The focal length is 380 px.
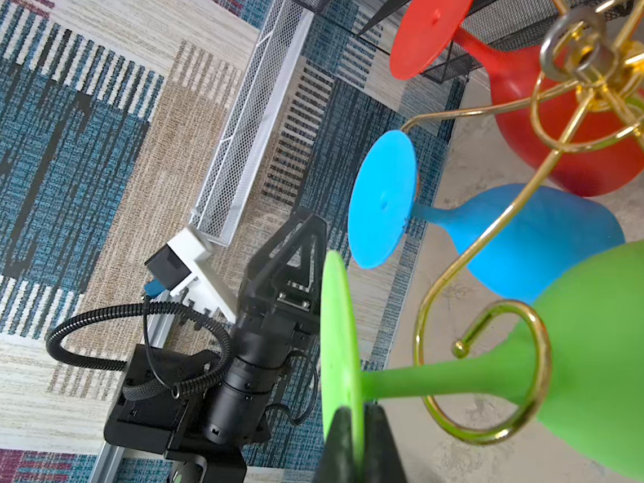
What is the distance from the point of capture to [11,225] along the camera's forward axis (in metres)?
0.56

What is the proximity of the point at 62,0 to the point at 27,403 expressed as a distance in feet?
1.73

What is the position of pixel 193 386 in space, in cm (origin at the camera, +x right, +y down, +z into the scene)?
(-10.3, 11.1, 33.4)

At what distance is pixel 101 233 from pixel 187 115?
0.691 ft

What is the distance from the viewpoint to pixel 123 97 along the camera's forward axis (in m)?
0.59

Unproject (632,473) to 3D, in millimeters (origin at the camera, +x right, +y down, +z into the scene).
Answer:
(96, 67, 113)

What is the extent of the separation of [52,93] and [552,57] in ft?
2.10

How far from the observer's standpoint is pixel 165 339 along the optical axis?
0.63 m

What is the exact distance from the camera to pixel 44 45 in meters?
0.55

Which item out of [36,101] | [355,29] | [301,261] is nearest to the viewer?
[301,261]

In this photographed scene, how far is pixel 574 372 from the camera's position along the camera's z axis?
109 mm

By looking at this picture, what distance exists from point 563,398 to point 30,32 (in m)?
0.71

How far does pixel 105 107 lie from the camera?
58.2 centimetres

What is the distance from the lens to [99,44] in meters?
0.57

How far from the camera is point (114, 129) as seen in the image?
588 millimetres

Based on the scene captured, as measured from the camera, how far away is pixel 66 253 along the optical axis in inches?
23.03

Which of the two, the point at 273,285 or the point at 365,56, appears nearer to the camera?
the point at 273,285

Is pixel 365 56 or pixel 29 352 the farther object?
pixel 365 56

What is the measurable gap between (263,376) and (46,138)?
462 mm

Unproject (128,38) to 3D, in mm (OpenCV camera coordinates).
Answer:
(-285, -286, 582)

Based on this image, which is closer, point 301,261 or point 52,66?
point 301,261

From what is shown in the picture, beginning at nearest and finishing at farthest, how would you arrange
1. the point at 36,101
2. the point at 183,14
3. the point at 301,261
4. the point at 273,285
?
the point at 273,285 → the point at 301,261 → the point at 36,101 → the point at 183,14

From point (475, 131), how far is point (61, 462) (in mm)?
818
